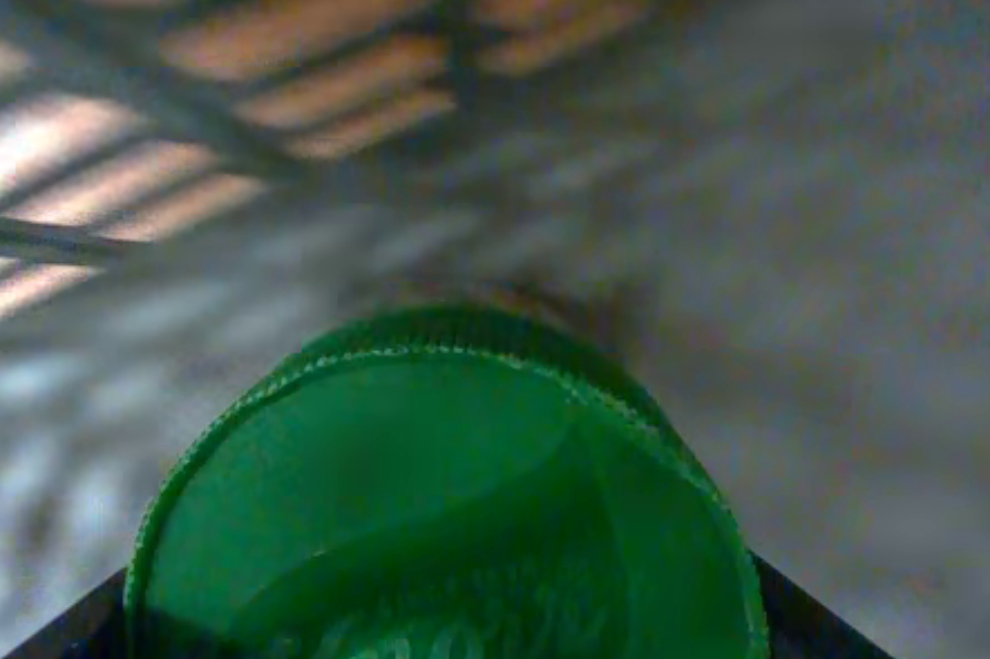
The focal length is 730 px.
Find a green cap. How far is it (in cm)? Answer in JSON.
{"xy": [441, 552], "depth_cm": 7.3}
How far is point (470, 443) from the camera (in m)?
0.07
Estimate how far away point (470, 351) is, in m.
0.07
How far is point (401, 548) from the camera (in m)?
0.07
